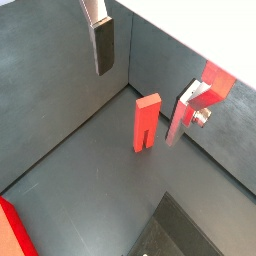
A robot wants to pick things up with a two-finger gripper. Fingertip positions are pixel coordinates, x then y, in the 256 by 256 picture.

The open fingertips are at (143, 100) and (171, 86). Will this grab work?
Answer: No

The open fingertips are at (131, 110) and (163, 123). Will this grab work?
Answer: Yes

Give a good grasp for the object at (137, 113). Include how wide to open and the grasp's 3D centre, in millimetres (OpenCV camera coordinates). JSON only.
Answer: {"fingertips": [[127, 123], [165, 111]], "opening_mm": 72, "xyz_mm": [38, -15, 274]}

